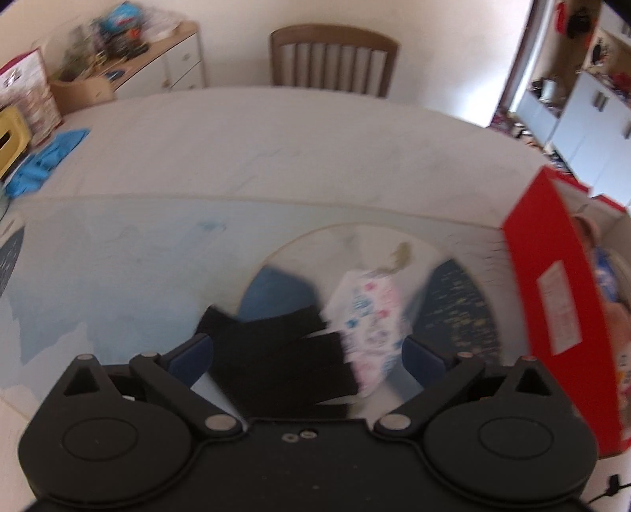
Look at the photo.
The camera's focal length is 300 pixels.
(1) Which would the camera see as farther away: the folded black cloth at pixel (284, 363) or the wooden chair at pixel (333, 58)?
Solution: The wooden chair.
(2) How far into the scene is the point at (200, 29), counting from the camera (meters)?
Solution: 0.82 meters.
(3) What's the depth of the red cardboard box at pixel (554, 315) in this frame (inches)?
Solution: 8 inches.
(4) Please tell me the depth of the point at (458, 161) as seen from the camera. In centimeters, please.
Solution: 39 centimeters.
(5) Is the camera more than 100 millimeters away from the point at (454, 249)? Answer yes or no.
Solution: Yes.
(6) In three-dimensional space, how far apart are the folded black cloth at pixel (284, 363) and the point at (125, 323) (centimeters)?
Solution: 15 centimeters.
